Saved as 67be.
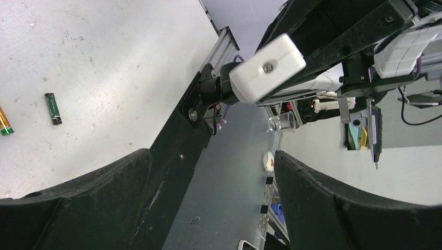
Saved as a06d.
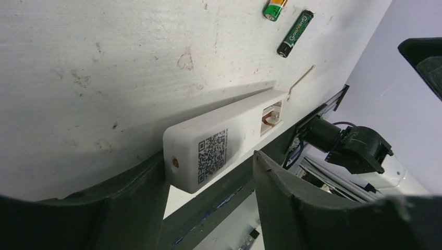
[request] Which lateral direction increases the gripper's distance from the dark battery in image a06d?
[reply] left
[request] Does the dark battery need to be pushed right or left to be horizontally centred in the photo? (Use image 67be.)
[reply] right
